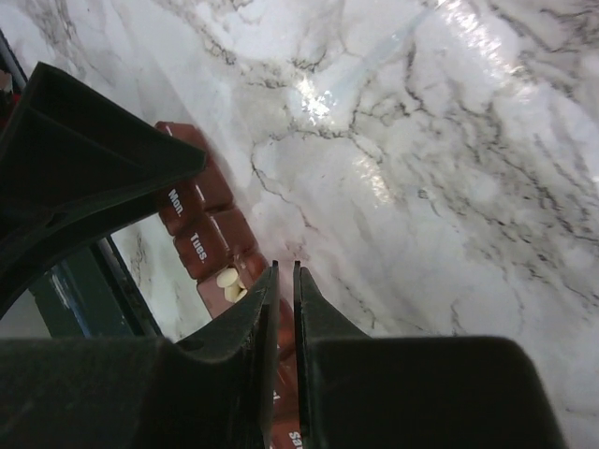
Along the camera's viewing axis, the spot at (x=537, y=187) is 13.7cm out.
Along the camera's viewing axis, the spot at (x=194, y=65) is 21.3cm out.
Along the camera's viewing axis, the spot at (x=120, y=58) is 24.5cm out.
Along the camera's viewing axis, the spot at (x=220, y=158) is 21.4cm out.
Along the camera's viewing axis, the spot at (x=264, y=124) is 19.5cm out.
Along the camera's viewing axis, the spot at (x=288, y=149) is 19.0cm out.
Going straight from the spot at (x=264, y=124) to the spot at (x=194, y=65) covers 6.1cm.
